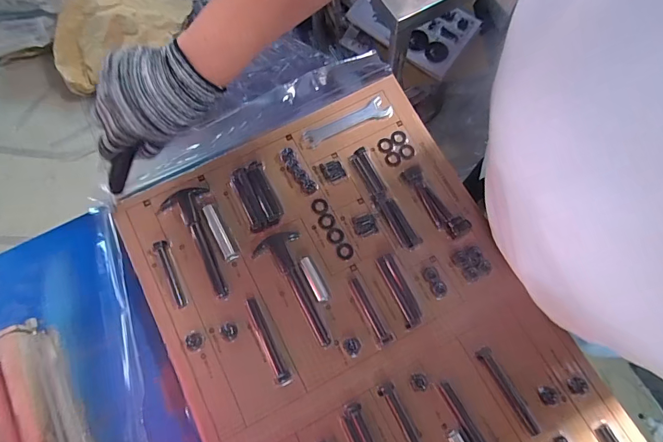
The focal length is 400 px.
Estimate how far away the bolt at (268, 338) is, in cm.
42.0
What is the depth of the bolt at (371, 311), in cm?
43.3
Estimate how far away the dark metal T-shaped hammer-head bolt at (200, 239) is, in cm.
44.2
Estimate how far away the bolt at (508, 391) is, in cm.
41.3
